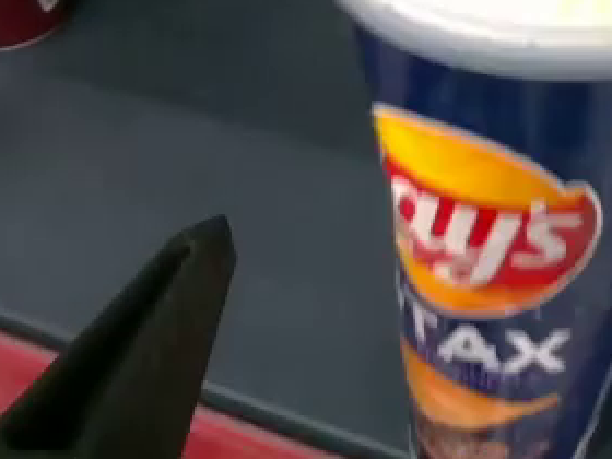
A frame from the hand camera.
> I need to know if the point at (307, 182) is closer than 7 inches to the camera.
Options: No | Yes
No
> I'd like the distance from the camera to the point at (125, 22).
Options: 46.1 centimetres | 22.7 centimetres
46.1 centimetres
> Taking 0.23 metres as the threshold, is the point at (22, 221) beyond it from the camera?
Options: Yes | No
Yes
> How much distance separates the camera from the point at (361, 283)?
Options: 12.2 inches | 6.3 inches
12.2 inches
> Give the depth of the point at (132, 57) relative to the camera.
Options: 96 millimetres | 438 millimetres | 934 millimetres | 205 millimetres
438 millimetres
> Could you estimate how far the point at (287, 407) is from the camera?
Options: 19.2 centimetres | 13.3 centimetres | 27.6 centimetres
27.6 centimetres
